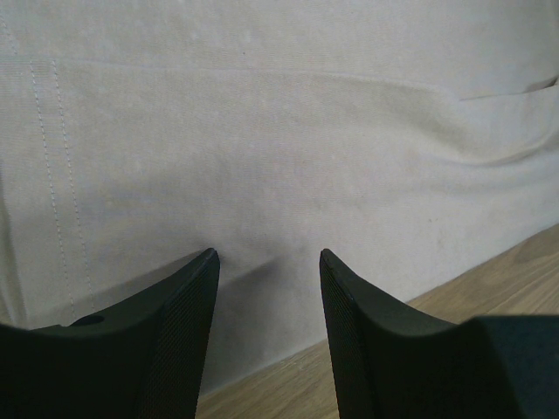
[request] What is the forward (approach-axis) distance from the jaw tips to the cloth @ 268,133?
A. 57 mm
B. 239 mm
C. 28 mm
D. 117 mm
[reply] A. 57 mm
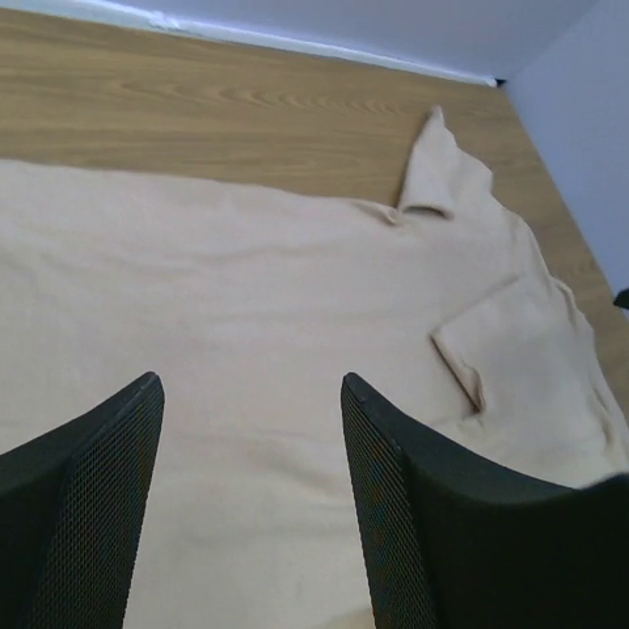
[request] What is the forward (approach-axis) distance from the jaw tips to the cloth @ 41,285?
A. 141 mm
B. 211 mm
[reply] A. 141 mm
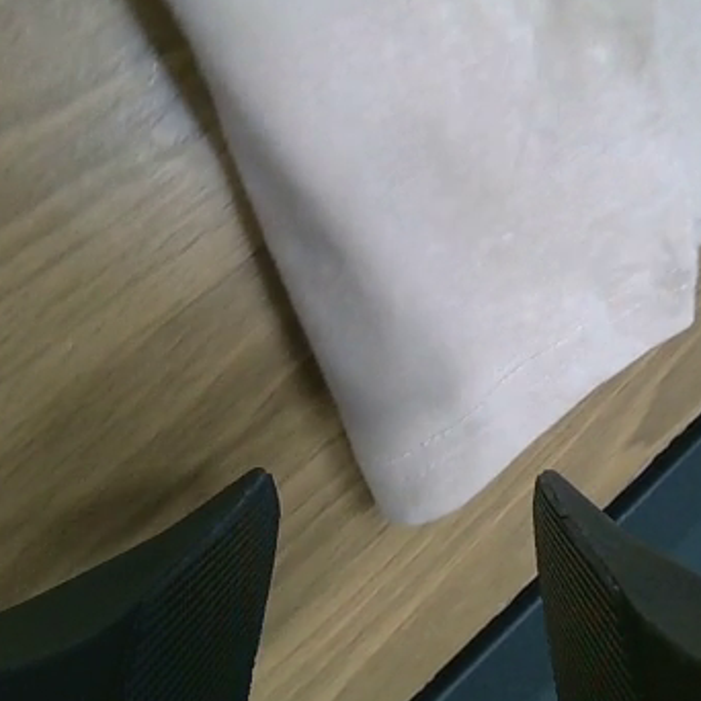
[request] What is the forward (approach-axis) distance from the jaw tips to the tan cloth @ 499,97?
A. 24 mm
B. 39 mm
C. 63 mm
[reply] C. 63 mm
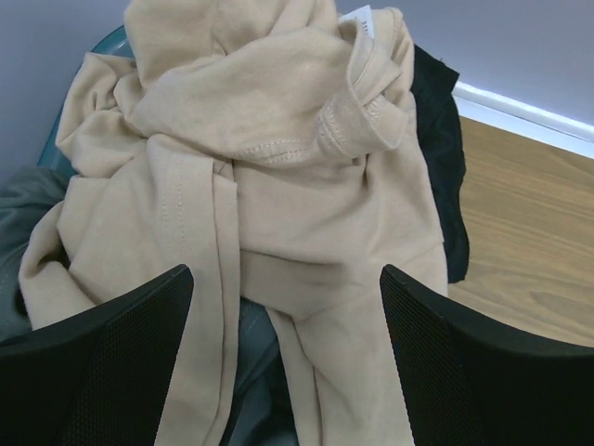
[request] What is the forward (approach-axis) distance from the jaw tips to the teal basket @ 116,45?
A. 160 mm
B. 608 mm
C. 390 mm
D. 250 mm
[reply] A. 160 mm
